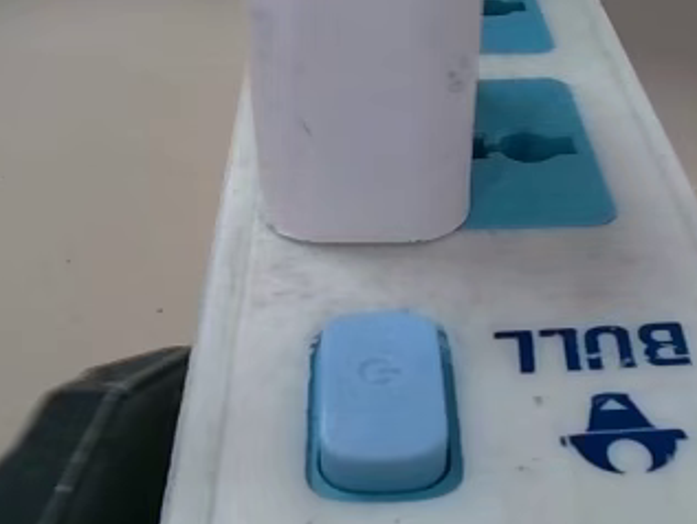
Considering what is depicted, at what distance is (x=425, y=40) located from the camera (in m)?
0.080

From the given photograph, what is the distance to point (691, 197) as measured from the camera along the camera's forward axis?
0.317ft

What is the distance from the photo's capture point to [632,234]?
9.1 centimetres

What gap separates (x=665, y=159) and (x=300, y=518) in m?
0.063

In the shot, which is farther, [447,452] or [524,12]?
[524,12]

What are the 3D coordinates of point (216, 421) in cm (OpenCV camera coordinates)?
(-1.1, 1.4, 7.5)

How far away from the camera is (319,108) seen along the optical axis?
8.4 cm

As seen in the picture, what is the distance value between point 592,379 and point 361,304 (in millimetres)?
23

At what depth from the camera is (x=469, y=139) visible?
89mm

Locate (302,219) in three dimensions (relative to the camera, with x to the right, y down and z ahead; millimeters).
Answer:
(-5, -4, 91)

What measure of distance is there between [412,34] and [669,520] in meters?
0.047

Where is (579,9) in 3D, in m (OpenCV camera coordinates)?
(0.036, -0.039, 0.134)

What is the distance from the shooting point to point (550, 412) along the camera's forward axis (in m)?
0.075

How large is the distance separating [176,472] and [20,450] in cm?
1.3

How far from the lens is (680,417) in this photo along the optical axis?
7.3cm

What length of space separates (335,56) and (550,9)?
67 mm

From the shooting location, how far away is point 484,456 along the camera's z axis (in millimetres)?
72

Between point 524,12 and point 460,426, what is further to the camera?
point 524,12

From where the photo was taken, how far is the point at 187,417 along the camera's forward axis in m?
0.076
